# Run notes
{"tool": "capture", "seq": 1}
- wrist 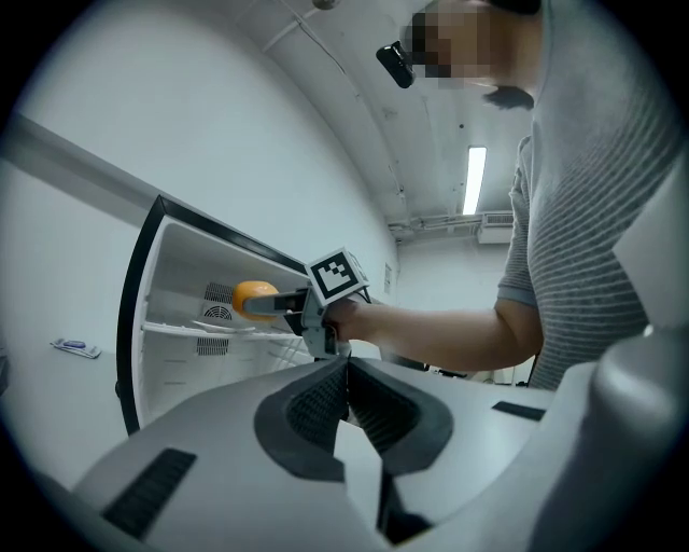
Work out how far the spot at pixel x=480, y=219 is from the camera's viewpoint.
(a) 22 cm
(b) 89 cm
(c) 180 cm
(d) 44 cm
c

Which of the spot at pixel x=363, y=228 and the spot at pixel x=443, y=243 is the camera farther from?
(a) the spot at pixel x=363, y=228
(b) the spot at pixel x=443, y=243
b

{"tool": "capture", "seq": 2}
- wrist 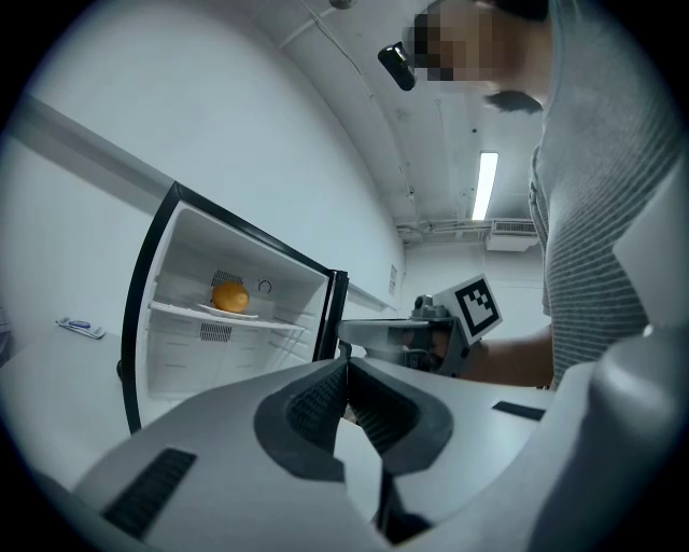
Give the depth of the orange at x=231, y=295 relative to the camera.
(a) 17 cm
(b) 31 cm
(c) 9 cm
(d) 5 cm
b

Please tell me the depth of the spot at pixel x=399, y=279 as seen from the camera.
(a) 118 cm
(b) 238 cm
b

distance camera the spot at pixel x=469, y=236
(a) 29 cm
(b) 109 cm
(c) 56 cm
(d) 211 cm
d

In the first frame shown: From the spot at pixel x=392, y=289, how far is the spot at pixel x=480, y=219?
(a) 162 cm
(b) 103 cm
a

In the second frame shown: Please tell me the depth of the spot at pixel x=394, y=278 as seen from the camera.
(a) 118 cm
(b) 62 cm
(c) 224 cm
c

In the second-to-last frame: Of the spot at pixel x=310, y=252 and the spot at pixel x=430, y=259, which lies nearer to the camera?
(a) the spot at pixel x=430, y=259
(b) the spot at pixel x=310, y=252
b

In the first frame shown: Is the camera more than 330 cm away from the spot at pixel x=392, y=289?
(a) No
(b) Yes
a

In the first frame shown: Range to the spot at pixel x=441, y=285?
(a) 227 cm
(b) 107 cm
a

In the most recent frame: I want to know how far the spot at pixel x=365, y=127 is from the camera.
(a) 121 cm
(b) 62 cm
a

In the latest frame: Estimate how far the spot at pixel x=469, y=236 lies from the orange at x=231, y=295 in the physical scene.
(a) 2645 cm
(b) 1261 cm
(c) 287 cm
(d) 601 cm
c

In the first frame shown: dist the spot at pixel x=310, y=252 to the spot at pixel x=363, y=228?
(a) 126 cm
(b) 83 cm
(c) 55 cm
b

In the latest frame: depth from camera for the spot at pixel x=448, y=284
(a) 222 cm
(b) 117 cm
a

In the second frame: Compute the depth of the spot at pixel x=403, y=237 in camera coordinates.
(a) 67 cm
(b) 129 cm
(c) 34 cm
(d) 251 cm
d

